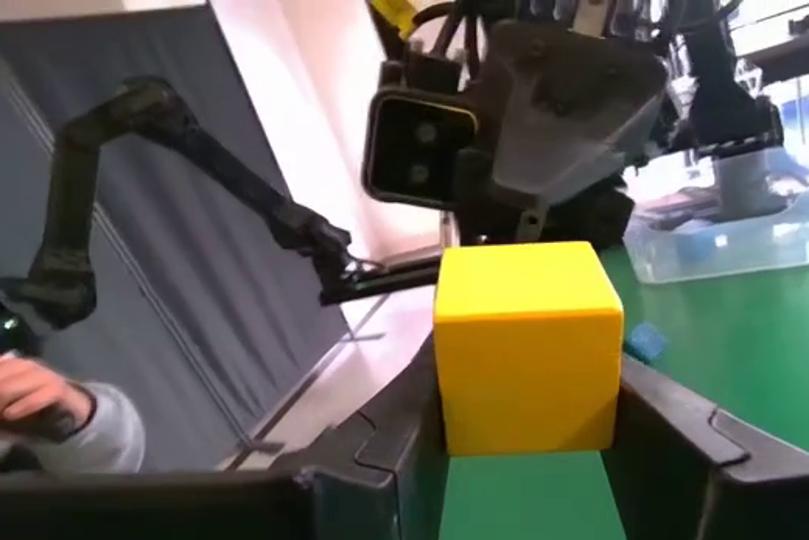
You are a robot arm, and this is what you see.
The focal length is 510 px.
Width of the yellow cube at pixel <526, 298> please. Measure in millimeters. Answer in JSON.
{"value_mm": 31}

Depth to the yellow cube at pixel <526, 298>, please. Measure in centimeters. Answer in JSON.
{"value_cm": 8.7}

